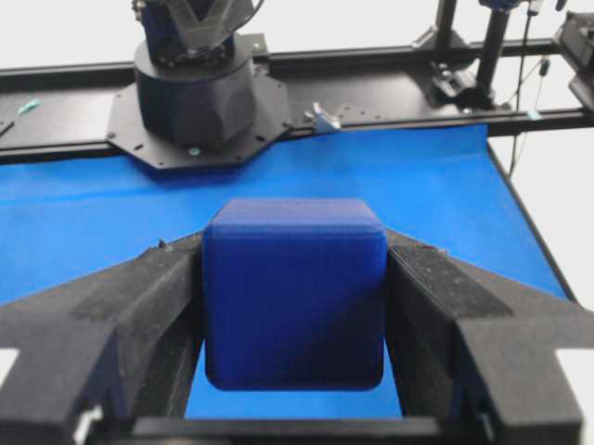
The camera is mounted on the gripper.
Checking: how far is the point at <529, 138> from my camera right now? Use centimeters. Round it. 67 centimeters
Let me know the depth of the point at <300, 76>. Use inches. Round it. 30 inches
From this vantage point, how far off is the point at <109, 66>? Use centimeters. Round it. 75 centimeters
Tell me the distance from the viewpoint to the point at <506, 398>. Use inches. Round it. 3 inches
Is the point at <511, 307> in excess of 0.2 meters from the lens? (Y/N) N
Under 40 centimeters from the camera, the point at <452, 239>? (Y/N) N
